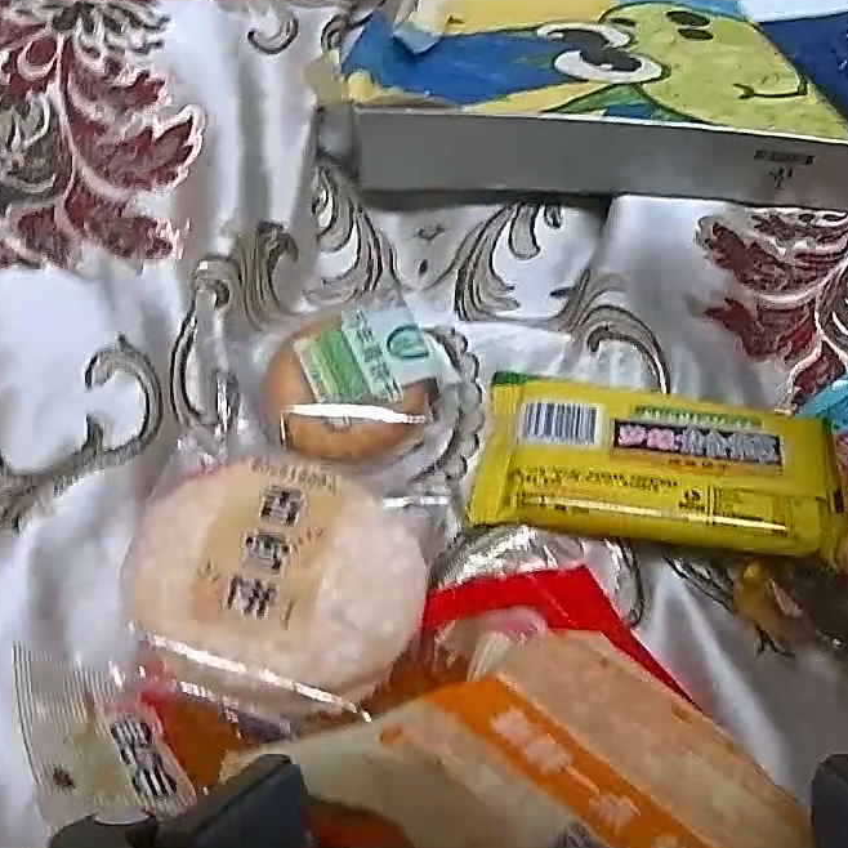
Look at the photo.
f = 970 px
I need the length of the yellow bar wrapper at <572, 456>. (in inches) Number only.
4.1

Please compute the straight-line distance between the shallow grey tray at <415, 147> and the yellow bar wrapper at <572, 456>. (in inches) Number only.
5.9

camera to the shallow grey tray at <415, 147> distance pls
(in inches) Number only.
13.4

